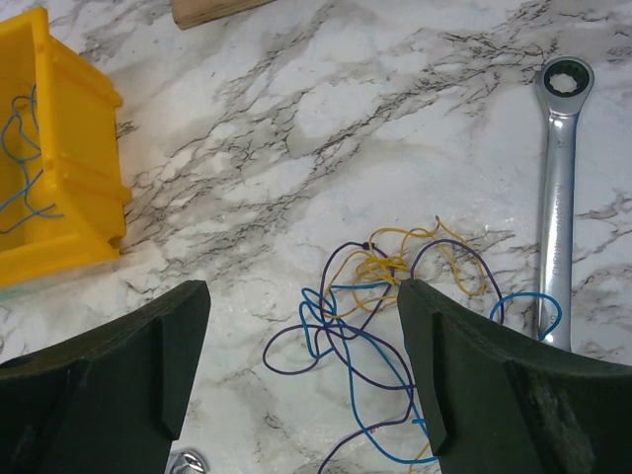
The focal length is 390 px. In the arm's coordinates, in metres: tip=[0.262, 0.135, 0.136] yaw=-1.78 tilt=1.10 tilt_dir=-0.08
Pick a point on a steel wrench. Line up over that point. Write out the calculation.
Steel wrench: pixel (560, 189)
Where the gripper would land: (354, 303)
Gap right in the image ≈ 0.134 m
Gap up in the image ≈ 0.067 m
Image right, in the arm's axes = (cos(yaw), sin(yaw)) = (cos(-1.78), sin(-1.78)) = (-0.208, -0.978)
Image up, in the arm's axes = (-sin(yaw), cos(yaw)) = (0.978, -0.208)
Move = gap right × image right + gap up × image up = 0.134 × (-0.208, -0.978) + 0.067 × (0.978, -0.208) = (0.038, -0.145) m
New position = tip + move = (0.262, 0.135) + (0.038, -0.145) = (0.300, -0.010) m
Length of the move = √(0.038² + (-0.145)²) = 0.150 m
Lined up already (within 0.02 m)? 0.150 ≥ 0.02, so no
